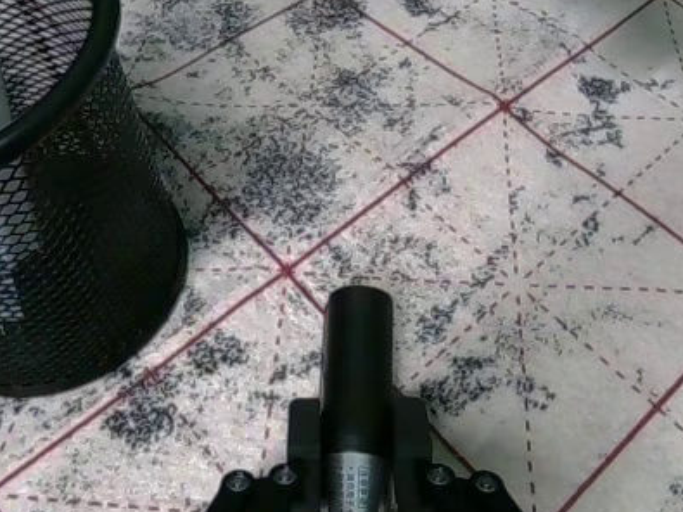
The beige red-grid ink-stained calligraphy mat at (x=606, y=310) is at a depth of 8.2 inches.
In this photo, of the surface at (x=199, y=140) and the surface at (x=291, y=324), the more distant one is the surface at (x=199, y=140).
Looking at the surface at (x=44, y=391) and the surface at (x=389, y=127), the one further back is the surface at (x=389, y=127).
Comparing the surface at (x=275, y=371) with the surface at (x=255, y=56), the object at greater depth is the surface at (x=255, y=56).
The surface at (x=215, y=139) is at a depth of 9.6 inches.
